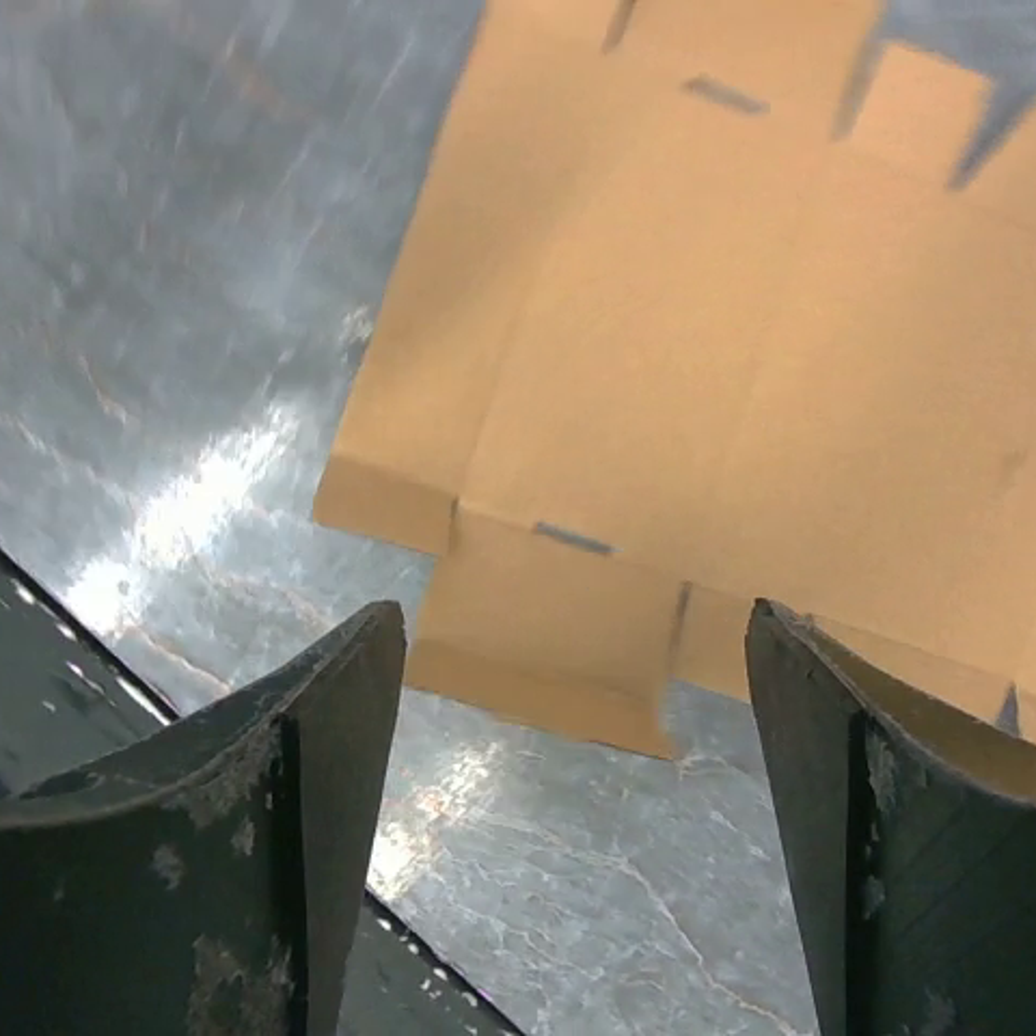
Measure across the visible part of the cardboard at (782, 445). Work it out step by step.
Physical span ≈ 25.7 cm
Opposite edges: (701, 682), (919, 52)
Span in the image = √((919 − 701)² + (682 − 52)²) = 667 px
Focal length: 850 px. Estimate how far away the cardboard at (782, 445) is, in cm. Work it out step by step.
Distance = focal length × physical span ÷ span in the image = 850 × 25.7 ÷ 667 = 32.8 cm
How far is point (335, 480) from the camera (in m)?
0.31
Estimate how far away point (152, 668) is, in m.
0.30
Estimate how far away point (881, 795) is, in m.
0.09
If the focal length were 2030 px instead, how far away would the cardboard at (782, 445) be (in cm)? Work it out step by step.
Distance = focal length × physical span ÷ span in the image = 2030 × 25.7 ÷ 667 = 78.2 cm
